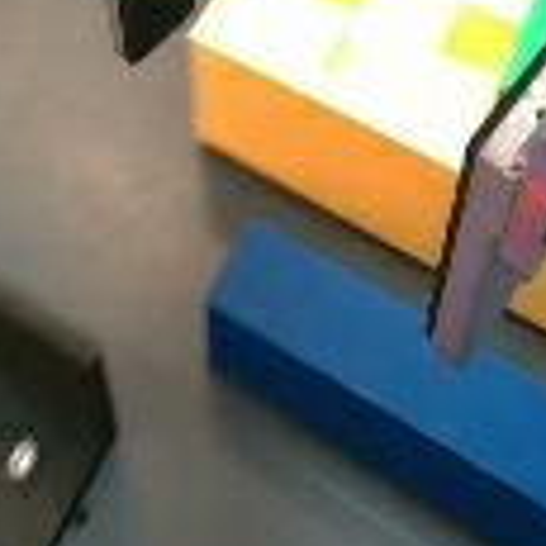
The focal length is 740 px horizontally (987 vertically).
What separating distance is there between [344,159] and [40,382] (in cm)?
15.0

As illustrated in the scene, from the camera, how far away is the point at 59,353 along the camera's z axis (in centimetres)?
27.3

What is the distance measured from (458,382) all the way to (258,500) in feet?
0.281

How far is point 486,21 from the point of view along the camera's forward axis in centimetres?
35.0

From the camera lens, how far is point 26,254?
1.131 feet

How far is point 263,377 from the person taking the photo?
307 millimetres

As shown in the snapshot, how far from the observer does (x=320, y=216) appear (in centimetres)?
36.2

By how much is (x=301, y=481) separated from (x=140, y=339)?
3.39 inches

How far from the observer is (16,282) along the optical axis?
1.106 ft

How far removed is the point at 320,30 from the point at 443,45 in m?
0.056

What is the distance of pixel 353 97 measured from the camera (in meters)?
0.324

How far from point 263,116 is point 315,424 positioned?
11.1cm

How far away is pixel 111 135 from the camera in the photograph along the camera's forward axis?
38.1 centimetres

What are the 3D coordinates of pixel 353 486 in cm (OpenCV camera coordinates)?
(3.3, 6.5, 30.0)

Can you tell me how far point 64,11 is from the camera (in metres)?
0.421

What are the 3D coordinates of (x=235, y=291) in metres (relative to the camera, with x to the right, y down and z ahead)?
(-0.015, 0.006, 0.296)

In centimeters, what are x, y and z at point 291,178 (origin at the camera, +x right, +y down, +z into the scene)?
(0.9, -3.4, 36.1)
